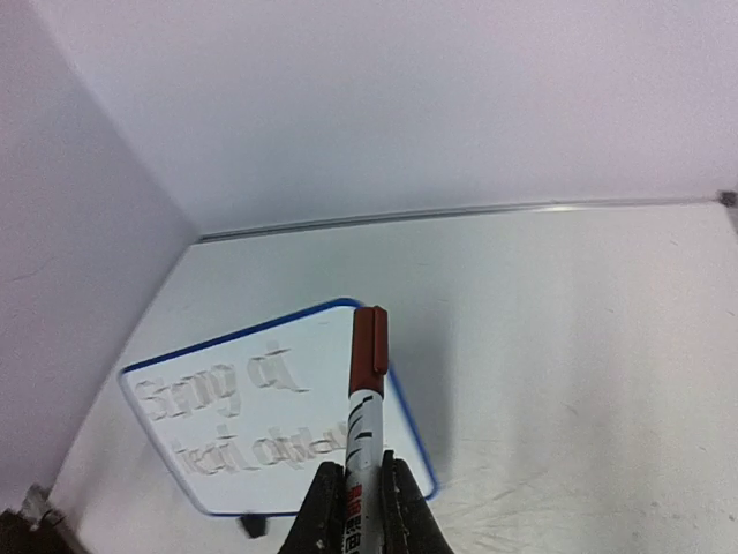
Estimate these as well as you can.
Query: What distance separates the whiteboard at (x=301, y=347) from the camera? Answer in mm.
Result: 307 millimetres
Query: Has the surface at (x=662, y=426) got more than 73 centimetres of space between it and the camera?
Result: No
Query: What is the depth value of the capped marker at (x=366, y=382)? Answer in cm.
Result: 11.8 centimetres
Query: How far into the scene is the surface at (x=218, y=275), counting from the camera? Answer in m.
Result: 0.772 metres
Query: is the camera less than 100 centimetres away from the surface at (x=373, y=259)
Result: Yes
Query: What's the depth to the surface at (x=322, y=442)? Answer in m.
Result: 0.334 metres
